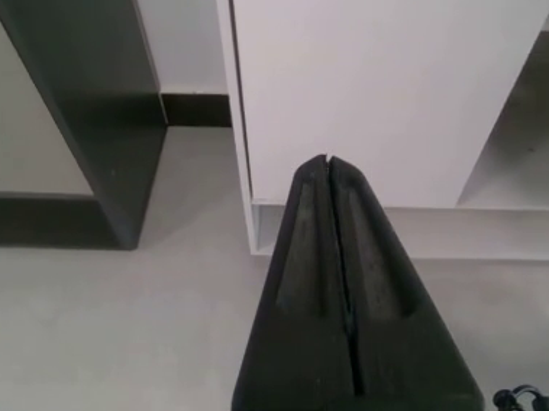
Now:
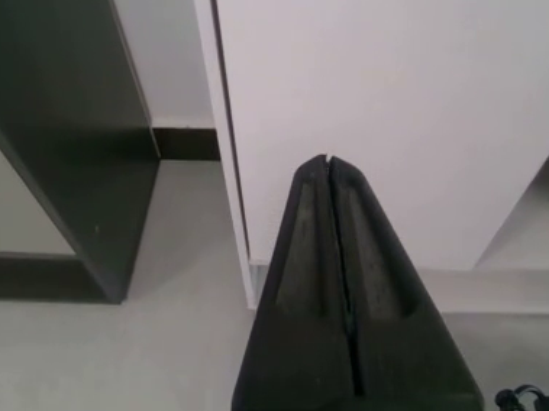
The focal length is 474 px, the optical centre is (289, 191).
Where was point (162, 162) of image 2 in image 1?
[170, 129]
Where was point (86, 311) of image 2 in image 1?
[101, 258]
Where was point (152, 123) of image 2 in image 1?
[161, 90]
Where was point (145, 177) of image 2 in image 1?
[154, 141]
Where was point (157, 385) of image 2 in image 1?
[167, 322]
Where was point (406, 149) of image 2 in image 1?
[390, 81]
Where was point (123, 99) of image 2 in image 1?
[136, 62]
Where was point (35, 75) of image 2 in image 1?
[63, 23]
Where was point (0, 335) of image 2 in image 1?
[22, 278]
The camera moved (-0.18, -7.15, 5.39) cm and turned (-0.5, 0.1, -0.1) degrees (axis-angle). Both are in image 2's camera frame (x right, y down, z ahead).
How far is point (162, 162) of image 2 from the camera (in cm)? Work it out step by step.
Same point in image 1: (170, 129)
Lens distortion: small
With the camera's turn undone = (170, 129) rotated by (0.5, -0.1, 0.1) degrees = (169, 125)
Shift in y = 125 − 162 = -37 px
Pixels from centre = 125 − 191 = -66 px
Depth = (focal length × move down − pixels from centre × move ahead) ÷ shift = (474 × (-7.15) − (-66) × 5.39) ÷ (-37) = (-3389.1 − (-355.74)) ÷ (-37) = -3033.36 ÷ (-37) = 82.0 cm
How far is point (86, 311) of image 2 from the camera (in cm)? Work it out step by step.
Same point in image 1: (101, 258)
Lens distortion: small
With the camera's turn undone = (101, 258) rotated by (0.5, -0.1, 0.1) degrees = (100, 254)
Shift in y = 254 − 311 = -57 px
Pixels from centre = 254 − 191 = 63 px
Depth = (focal length × move down − pixels from centre × move ahead) ÷ shift = (474 × (-7.15) − 63 × 5.39) ÷ (-57) = (-3389.1 − 339.57) ÷ (-57) = -3728.67 ÷ (-57) = 65.4 cm
